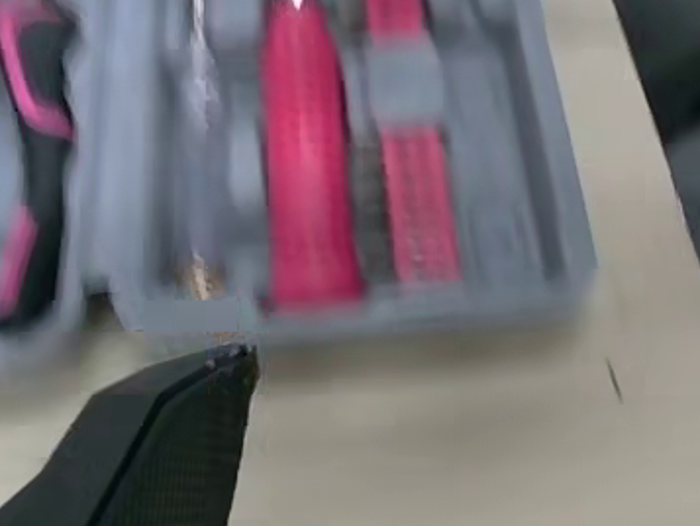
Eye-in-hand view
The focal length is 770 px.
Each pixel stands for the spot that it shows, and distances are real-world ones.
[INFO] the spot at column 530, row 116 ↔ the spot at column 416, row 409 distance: 90 millimetres
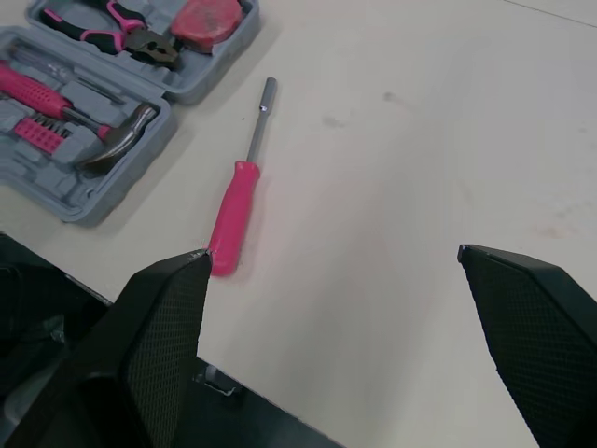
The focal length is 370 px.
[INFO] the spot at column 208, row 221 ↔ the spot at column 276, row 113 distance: 111 millimetres
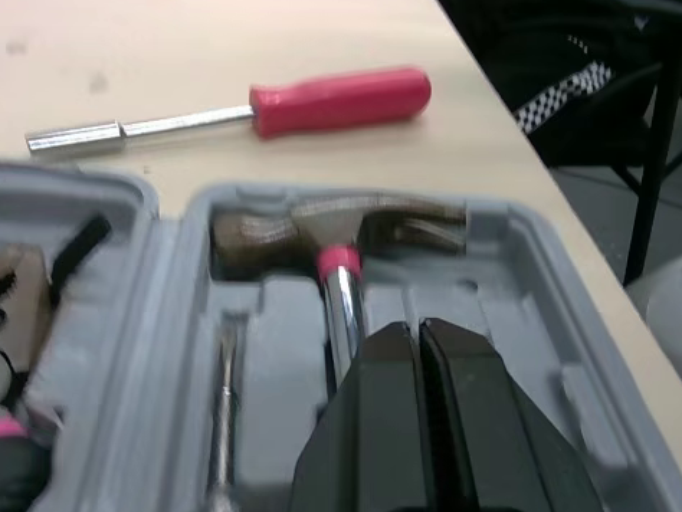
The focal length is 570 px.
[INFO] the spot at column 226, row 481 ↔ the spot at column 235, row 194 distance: 95 millimetres
